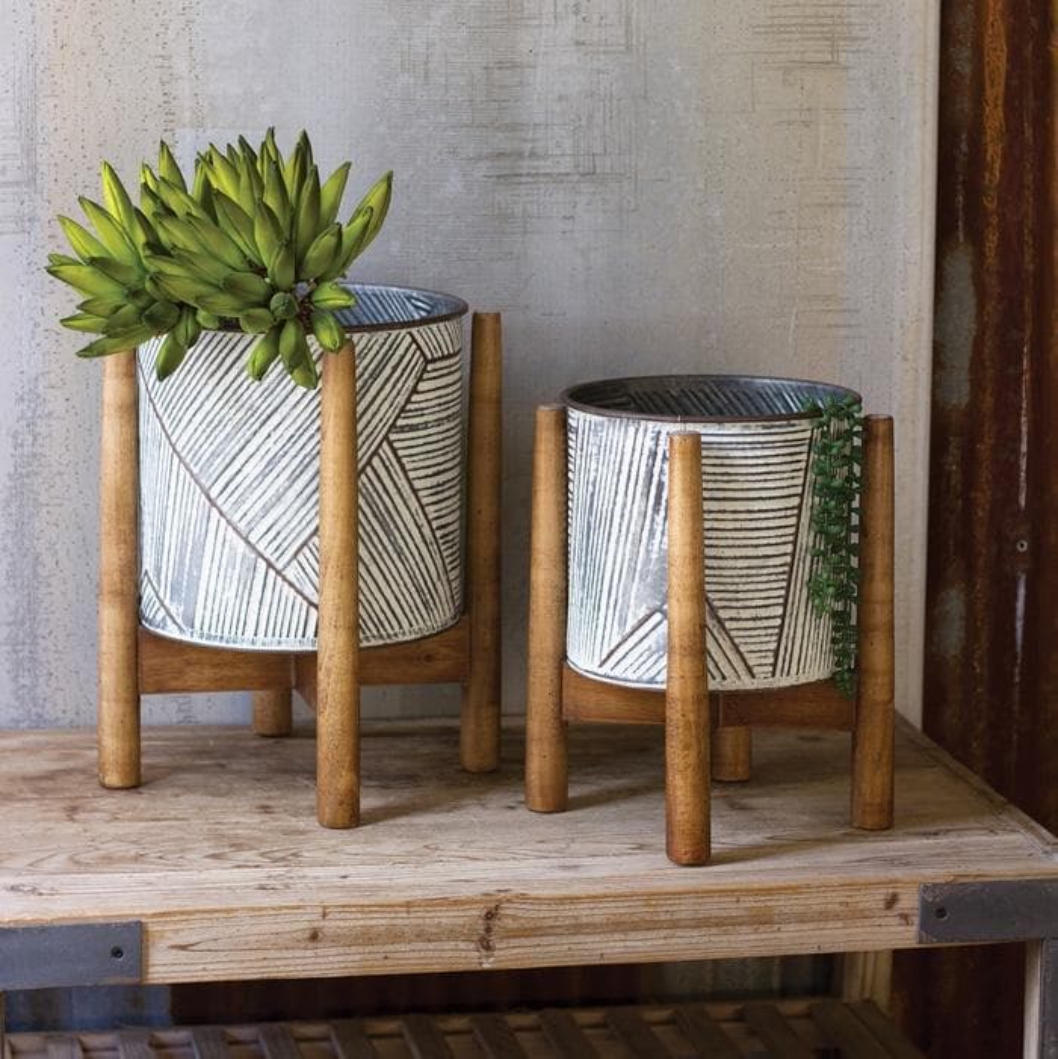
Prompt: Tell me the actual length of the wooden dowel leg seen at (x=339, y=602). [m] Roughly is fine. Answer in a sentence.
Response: Physically, the wooden dowel leg seen at (x=339, y=602) is about 0.4 metres in length.

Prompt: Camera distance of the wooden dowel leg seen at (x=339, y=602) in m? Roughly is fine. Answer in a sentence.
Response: The wooden dowel leg seen at (x=339, y=602) is at a depth of 2.1 metres.

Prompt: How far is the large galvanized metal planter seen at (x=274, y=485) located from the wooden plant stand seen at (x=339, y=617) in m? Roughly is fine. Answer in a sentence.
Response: The distance from the large galvanized metal planter seen at (x=274, y=485) to the wooden plant stand seen at (x=339, y=617) is 0.1 metres.

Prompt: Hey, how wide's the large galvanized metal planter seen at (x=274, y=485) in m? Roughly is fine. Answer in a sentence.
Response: The large galvanized metal planter seen at (x=274, y=485) is roughly 0.3 metres across.

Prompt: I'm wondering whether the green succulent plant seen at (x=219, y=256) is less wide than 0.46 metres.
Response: Yes.

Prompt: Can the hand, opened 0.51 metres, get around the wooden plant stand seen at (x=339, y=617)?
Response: Yes.

